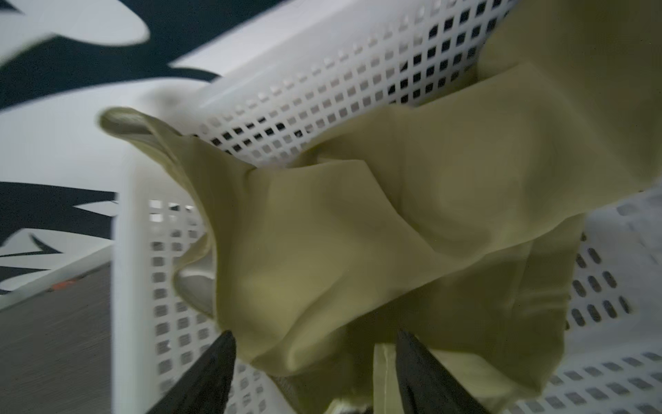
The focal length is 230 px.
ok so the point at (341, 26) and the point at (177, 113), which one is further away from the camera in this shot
the point at (177, 113)
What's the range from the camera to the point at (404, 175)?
roughly 156 millimetres
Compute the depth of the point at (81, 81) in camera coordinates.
roughly 133 millimetres
